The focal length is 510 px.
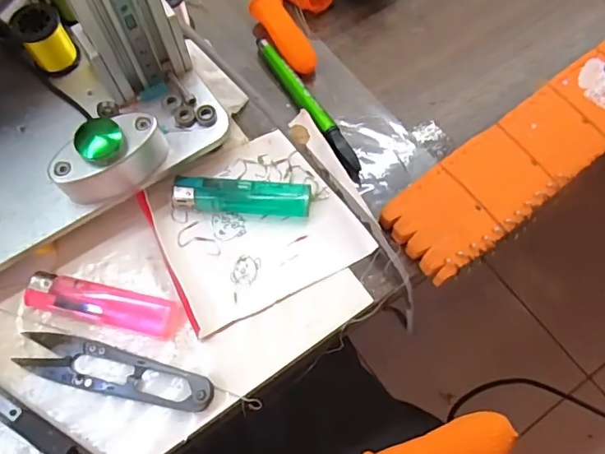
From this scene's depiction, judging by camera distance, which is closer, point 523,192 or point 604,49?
point 523,192

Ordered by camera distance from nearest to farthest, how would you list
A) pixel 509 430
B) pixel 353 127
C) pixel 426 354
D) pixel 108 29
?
pixel 509 430 → pixel 108 29 → pixel 353 127 → pixel 426 354

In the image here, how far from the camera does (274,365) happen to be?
0.854 feet

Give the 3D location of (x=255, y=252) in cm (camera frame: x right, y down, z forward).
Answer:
(-2.6, 1.4, 28.4)

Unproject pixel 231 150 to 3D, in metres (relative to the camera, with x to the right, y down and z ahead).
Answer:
(-0.043, -0.046, 0.307)

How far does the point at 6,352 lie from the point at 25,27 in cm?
17.5

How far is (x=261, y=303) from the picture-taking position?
0.896 ft

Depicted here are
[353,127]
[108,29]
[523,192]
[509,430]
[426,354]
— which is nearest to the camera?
[509,430]

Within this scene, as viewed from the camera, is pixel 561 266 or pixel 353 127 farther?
pixel 561 266

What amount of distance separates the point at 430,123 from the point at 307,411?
219 mm

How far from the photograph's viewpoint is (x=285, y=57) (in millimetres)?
323

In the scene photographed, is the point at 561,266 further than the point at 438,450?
Yes

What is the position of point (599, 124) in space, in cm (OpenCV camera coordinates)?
(17.4, -6.0, 30.0)

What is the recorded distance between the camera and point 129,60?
0.901 ft

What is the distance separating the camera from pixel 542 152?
0.29m

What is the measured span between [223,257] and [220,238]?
0.039 ft

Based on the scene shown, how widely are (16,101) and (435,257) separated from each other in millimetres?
255

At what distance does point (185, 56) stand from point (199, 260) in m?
0.12

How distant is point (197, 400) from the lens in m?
0.25

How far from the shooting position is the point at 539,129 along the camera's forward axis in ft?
0.98

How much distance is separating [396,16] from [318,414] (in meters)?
0.28

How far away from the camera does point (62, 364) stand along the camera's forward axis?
26.1 cm

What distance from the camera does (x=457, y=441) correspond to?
0.20 meters
